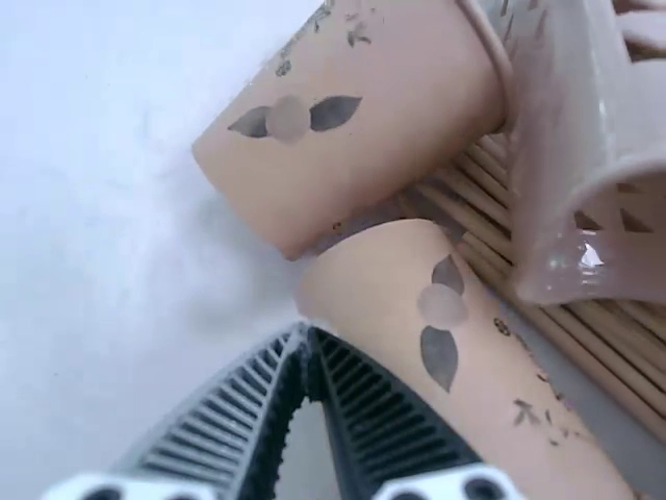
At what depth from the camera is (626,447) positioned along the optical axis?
14.8 centimetres

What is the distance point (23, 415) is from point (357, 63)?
15.8 centimetres

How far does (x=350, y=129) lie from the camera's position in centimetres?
12.0

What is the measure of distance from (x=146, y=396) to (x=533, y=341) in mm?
131

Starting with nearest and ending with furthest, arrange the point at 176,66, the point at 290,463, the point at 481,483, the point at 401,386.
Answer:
the point at 481,483, the point at 401,386, the point at 290,463, the point at 176,66

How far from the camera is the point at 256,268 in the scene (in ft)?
0.557

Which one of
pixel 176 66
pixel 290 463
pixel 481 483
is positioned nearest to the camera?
pixel 481 483

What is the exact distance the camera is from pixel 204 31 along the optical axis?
19.7 cm

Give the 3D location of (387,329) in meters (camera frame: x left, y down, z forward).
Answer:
(-0.016, 0.021, 0.117)

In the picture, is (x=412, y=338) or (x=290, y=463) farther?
(x=290, y=463)

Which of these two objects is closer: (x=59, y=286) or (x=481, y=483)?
(x=481, y=483)

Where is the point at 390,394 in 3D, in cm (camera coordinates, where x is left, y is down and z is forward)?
(-1.4, 3.2, 10.0)

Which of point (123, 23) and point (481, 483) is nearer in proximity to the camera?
point (481, 483)

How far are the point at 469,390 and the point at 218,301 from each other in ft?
0.306

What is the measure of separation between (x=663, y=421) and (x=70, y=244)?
0.689 feet

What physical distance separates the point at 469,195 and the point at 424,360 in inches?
2.91

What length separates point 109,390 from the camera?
0.532ft

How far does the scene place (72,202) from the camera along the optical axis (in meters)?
0.181

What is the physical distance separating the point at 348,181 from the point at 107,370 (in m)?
0.107

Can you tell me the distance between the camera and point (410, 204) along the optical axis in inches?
6.63

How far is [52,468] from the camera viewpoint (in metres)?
0.157

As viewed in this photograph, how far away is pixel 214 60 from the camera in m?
0.193

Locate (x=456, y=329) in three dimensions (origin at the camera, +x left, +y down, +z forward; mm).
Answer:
(-32, 21, 115)
